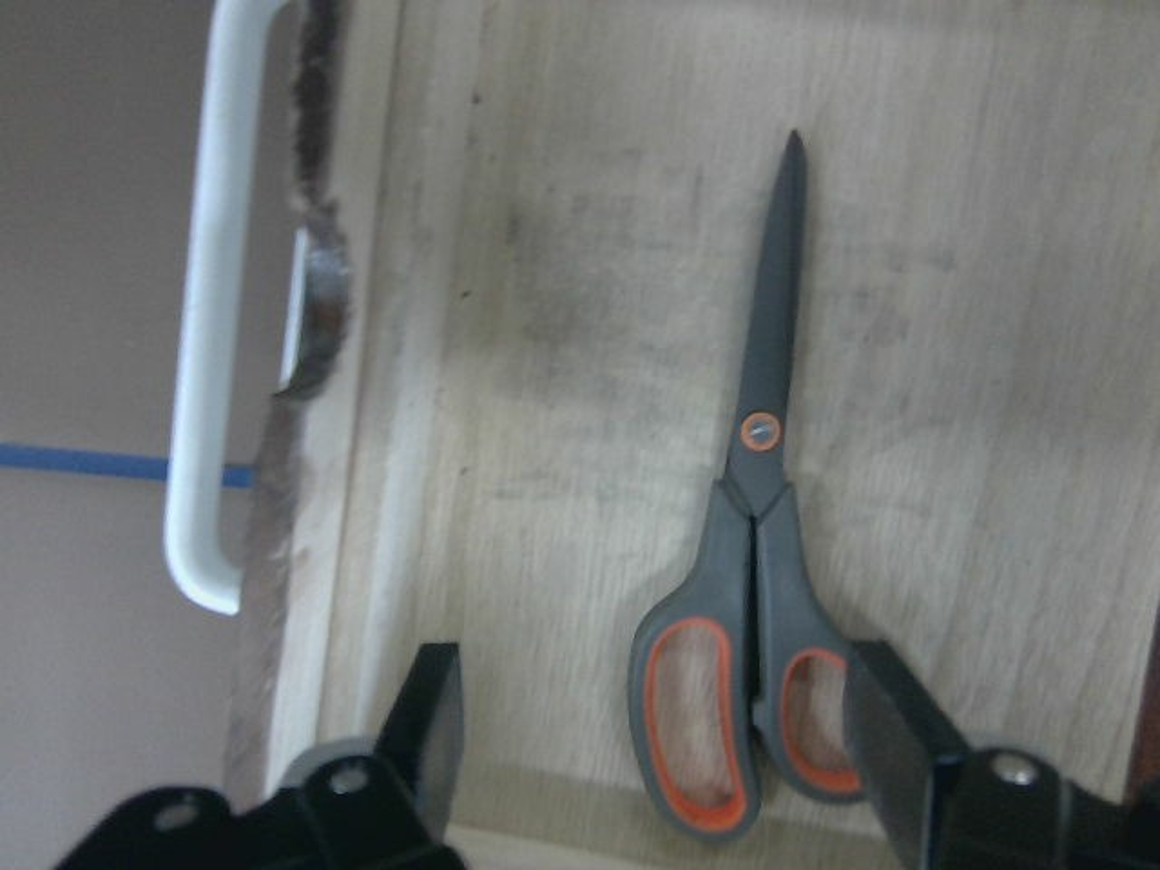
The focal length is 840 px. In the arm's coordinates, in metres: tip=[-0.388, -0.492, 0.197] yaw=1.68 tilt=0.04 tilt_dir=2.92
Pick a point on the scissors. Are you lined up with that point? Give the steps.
Scissors: at (727, 644)
Going straight down, the gripper lands at: (625, 625)
Gap right in the image ≈ 0.025 m
Gap up in the image ≈ -0.001 m
Image right, in the arm's axes = (cos(yaw), sin(yaw)) = (cos(1.68), sin(1.68)) = (-0.109, 0.994)
Image up, in the arm's axes = (-sin(yaw), cos(yaw)) = (-0.994, -0.109)
Move = gap right × image right + gap up × image up = 0.025 × (-0.109, 0.994) + (-0.001) × (-0.994, -0.109) = (-0.002, 0.025) m
New position = tip + move = (-0.388, -0.492) + (-0.002, 0.025) = (-0.390, -0.467) m
Distance to move = √((-0.002)² + 0.025²) = 0.025 m
Lined up (within 0.02 m)? 0.025 ≥ 0.02, so no
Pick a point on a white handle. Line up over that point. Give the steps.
White handle: at (207, 579)
Going straight down, the gripper lands at: (625, 625)
Gap right in the image ≈ -0.107 m
Gap up in the image ≈ 0.020 m
Image right, in the arm's axes = (cos(yaw), sin(yaw)) = (cos(1.68), sin(1.68)) = (-0.109, 0.994)
Image up, in the arm's axes = (-sin(yaw), cos(yaw)) = (-0.994, -0.109)
Move = gap right × image right + gap up × image up = -0.107 × (-0.109, 0.994) + 0.020 × (-0.994, -0.109) = (-0.008, -0.109) m
New position = tip + move = (-0.388, -0.492) + (-0.008, -0.109) = (-0.396, -0.601) m
Distance to move = √((-0.008)² + (-0.109)²) = 0.109 m
Lined up already (within 0.02 m)? 0.109 ≥ 0.02, so no
